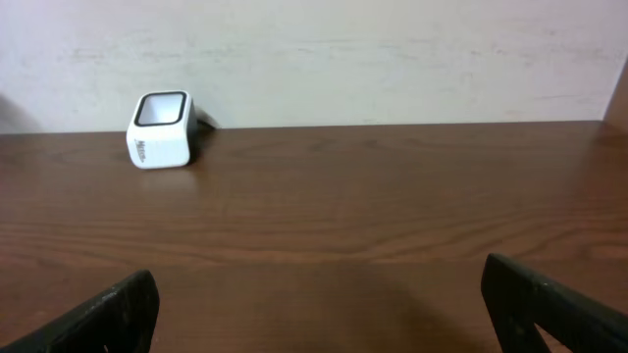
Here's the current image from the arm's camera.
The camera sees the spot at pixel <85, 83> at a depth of 0.557 meters.
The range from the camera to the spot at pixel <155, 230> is 0.362 meters.
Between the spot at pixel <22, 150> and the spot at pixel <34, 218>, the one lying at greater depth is the spot at pixel <22, 150>.
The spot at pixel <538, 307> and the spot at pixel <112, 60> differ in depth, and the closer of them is the spot at pixel <538, 307>.
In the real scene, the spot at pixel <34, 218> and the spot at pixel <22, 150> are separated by 0.237 meters, point to point.
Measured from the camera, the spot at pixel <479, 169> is 0.467 meters away.
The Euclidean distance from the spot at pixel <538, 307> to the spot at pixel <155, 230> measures 0.374 meters.
